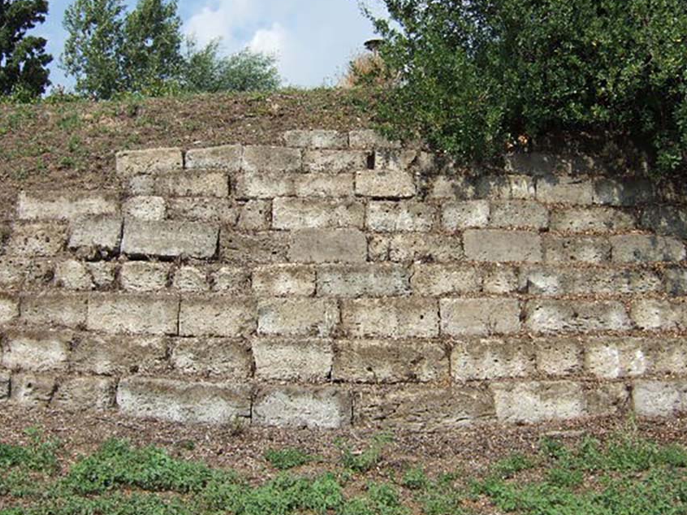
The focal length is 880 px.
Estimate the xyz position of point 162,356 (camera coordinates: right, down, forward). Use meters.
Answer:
(-1.71, 0.93, 8.23)

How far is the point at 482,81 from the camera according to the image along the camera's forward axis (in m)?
9.46

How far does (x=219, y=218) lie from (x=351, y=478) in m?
3.42

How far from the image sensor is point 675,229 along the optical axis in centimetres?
950

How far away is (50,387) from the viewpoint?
26.8 feet

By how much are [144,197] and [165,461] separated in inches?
134

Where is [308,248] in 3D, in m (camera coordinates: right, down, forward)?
(-0.35, -0.09, 8.91)

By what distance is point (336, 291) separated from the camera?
8.55m

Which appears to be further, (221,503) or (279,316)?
(279,316)

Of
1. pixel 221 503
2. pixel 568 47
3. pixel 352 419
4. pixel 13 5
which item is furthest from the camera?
pixel 13 5

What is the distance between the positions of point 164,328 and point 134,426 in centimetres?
104

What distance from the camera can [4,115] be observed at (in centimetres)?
1190

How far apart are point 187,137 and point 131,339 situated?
3.08 m

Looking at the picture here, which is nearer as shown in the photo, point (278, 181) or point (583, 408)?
point (583, 408)

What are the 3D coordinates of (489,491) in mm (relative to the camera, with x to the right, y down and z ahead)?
(1093, 1758, 6607)

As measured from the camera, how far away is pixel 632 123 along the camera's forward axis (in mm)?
9864

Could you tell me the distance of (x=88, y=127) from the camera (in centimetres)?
1114

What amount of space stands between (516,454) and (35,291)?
16.3 feet

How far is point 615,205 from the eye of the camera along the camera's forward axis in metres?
9.56

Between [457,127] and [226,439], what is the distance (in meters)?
4.13

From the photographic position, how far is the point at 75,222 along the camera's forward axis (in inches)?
361

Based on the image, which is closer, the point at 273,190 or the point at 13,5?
the point at 273,190

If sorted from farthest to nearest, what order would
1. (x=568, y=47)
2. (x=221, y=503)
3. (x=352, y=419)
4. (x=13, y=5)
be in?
(x=13, y=5)
(x=568, y=47)
(x=352, y=419)
(x=221, y=503)
